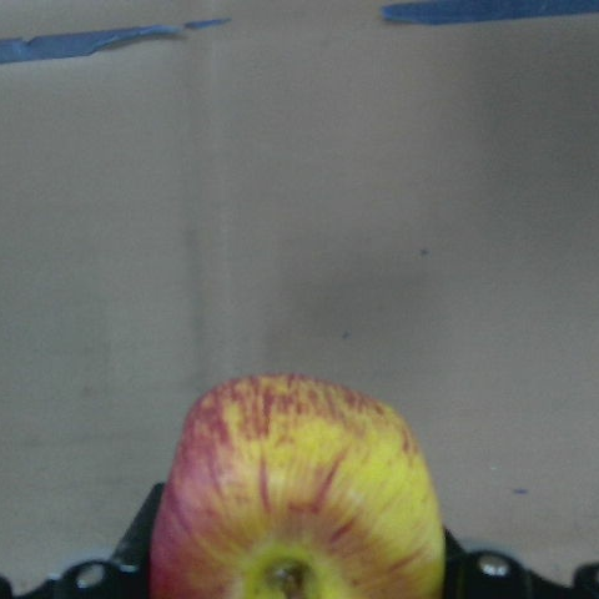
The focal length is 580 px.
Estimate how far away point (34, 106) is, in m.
0.24
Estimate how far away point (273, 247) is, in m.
0.24
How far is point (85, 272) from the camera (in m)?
0.24
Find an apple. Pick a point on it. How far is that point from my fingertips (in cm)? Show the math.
Where the fingertips would meet: at (278, 512), depth ≈ 16.0 cm
Apple: at (300, 496), depth ≈ 11.4 cm
Ahead = object depth - fingertip depth = 11.4 - 16.0 = -4.6 cm
Right of the fingertips ≈ 0.1 cm
Down from the fingertips ≈ -2.0 cm
Straight-line distance = sqrt(ahead^2 + right^2 + down^2) = sqrt((-4.6)^2 + 0.1^2 + (-2.0)^2) = 5.0 cm
